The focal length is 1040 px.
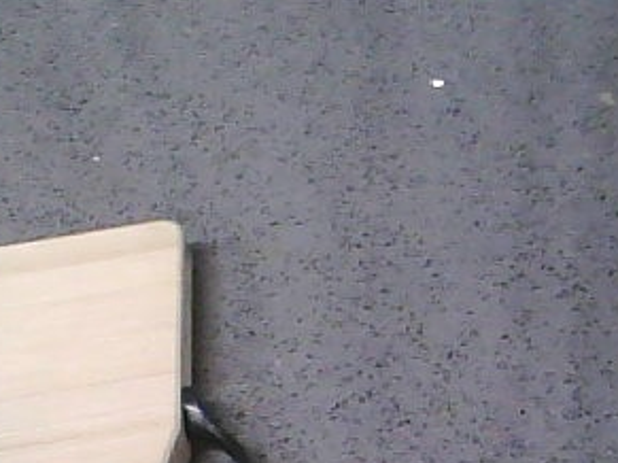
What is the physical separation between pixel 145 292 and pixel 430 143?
142 millimetres

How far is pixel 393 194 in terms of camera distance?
0.419 m

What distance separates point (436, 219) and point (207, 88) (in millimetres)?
148

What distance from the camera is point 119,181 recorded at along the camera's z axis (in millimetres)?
452

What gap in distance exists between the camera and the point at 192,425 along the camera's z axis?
330 mm

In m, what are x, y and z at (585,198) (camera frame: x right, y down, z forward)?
(0.106, -0.012, 0.400)

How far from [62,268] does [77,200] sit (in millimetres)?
68

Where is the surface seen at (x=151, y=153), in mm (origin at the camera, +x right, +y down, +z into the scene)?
(-69, -34, 464)

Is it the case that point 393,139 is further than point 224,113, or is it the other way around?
point 224,113

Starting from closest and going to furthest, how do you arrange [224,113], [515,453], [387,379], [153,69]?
[515,453] < [387,379] < [224,113] < [153,69]

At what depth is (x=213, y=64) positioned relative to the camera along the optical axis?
0.509 metres

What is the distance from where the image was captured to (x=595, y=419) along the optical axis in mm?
324

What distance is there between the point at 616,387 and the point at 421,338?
0.067m

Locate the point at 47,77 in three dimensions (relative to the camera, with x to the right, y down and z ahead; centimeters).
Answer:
(-12.9, -7.5, 52.4)

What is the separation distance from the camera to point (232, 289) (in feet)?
1.285

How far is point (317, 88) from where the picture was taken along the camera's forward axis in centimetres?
48.2

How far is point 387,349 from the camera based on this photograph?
0.358 meters

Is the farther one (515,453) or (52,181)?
(52,181)

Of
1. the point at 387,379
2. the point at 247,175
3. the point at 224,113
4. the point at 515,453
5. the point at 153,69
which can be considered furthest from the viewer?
the point at 153,69

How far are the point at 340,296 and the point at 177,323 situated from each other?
63 mm

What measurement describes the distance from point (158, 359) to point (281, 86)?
0.605ft

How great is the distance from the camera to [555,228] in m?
0.390

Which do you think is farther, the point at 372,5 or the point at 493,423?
the point at 372,5
